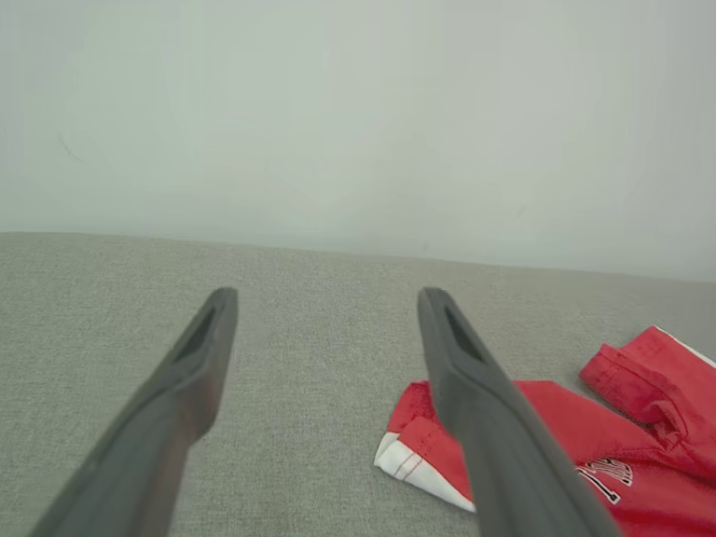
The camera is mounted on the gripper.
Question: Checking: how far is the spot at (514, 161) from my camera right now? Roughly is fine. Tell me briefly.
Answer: Around 578 mm.

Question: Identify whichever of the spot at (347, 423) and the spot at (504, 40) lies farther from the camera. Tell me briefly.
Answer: The spot at (504, 40) is the farther one.

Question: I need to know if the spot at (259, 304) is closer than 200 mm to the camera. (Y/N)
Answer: N.

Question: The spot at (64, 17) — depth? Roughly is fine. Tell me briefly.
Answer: 413 mm or so.

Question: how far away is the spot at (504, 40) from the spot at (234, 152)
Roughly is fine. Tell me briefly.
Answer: My estimate is 322 mm.

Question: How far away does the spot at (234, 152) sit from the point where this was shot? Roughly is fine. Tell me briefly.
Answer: Depth: 514 mm.

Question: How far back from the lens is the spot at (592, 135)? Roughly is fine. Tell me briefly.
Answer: About 575 mm from the camera.

